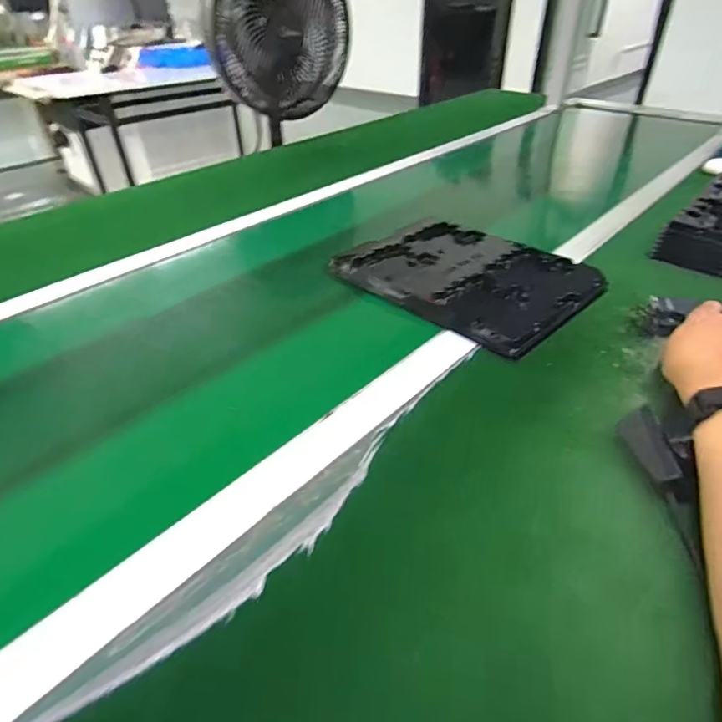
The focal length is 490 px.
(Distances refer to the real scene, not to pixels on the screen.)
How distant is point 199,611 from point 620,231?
694mm

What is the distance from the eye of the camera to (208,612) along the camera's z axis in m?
0.299

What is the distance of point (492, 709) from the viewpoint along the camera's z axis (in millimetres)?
259

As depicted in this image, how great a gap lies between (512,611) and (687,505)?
0.464ft

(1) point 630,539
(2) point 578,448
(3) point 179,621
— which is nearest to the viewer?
(3) point 179,621

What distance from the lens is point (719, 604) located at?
10.50 inches

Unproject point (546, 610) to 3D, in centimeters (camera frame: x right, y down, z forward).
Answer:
(11.3, 15.1, 29.6)

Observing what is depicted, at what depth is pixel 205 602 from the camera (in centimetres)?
30.3

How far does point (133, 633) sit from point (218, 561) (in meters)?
0.060

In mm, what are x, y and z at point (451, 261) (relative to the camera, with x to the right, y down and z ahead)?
(116, -126, 624)

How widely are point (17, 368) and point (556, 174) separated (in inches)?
56.83

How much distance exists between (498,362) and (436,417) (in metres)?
0.104

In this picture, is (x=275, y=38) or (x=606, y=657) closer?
(x=606, y=657)

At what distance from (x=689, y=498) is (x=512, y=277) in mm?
324

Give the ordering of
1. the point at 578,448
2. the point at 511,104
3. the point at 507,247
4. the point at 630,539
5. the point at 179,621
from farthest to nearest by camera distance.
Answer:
the point at 511,104, the point at 507,247, the point at 578,448, the point at 630,539, the point at 179,621

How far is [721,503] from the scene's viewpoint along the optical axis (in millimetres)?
294

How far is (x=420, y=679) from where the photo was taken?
27.5cm

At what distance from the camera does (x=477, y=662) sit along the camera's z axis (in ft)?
0.908

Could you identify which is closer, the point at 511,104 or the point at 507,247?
the point at 507,247

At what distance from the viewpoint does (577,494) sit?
35.6cm

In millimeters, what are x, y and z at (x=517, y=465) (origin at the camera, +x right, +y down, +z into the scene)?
(120, 79, 374)

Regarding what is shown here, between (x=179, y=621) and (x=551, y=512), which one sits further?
(x=551, y=512)

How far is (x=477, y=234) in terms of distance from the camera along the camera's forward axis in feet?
2.233
